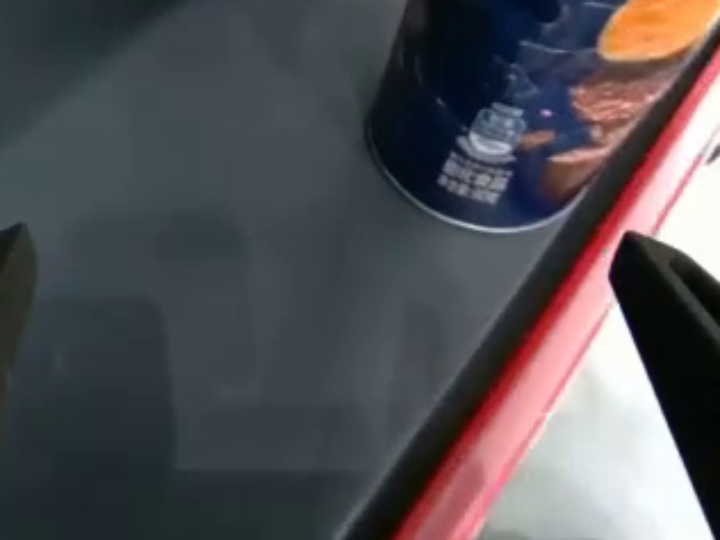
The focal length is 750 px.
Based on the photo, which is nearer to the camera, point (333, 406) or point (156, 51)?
point (333, 406)

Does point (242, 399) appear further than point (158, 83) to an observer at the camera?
No

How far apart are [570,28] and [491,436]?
0.310 feet

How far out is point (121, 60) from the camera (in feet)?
0.686

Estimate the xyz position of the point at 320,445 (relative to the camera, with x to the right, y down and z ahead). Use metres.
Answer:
(-0.010, 0.040, 0.170)

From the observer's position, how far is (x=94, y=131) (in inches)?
7.75

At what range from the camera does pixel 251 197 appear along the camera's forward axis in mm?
195

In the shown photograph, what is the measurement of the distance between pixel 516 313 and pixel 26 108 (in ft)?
0.469

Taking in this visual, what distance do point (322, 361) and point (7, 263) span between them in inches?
3.50

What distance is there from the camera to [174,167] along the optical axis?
196mm

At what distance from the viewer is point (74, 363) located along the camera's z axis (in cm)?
16.7

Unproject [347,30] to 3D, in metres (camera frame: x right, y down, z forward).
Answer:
(-0.005, -0.071, 0.225)

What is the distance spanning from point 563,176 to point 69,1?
0.491ft

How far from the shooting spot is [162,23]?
0.217m

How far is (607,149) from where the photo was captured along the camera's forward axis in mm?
191

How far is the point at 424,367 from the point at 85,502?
8.5 centimetres

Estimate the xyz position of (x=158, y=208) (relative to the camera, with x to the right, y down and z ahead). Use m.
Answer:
(-0.053, -0.016, 0.189)

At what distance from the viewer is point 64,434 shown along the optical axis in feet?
0.526

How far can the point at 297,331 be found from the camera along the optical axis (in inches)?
7.12

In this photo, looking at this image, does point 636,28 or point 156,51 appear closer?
point 636,28

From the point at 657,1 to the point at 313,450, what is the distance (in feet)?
0.371
